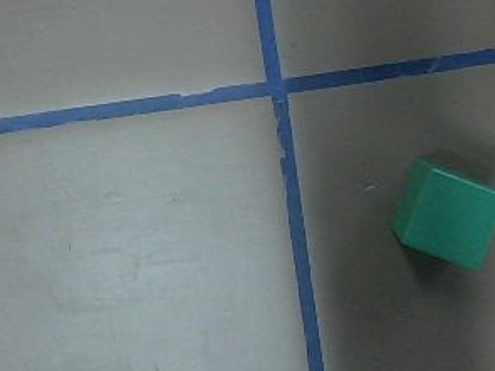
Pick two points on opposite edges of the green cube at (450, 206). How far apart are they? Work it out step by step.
Real span ≈ 4.9 cm
Endpoints: (433, 254), (462, 177)
Apparent span = √((462 - 433)² + (254 - 177)²) = 82 px
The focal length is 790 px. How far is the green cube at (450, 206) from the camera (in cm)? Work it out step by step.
Depth = focal length · real span / apparent span = 790 · 4.9 / 82 = 47.2 cm
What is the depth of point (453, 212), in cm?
46.4
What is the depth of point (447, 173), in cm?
46.4
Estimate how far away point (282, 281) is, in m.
0.525
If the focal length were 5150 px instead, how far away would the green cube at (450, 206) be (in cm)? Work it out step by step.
Depth = focal length · real span / apparent span = 5150 · 4.9 / 82 = 307.7 cm
